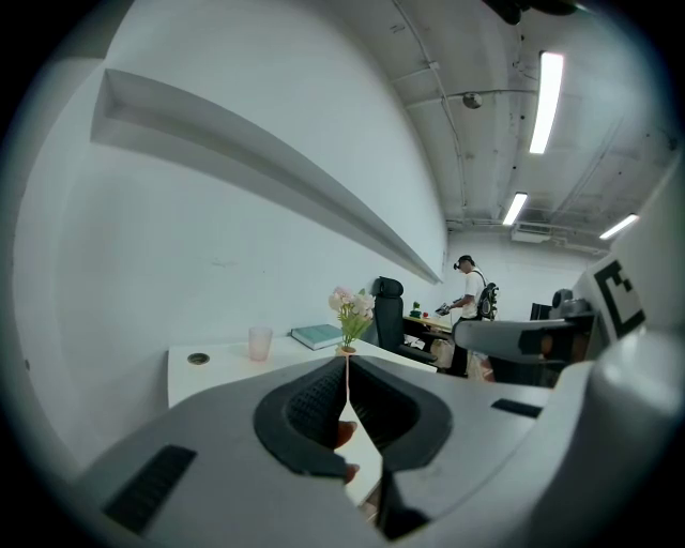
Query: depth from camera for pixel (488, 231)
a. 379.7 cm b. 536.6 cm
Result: a
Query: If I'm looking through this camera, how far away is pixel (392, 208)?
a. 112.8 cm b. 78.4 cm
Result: a
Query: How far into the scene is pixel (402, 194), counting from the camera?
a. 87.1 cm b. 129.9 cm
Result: b
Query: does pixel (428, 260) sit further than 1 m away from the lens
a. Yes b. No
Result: a
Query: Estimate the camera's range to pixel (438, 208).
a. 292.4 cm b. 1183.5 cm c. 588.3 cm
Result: a
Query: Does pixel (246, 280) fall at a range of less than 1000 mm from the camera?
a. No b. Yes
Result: b
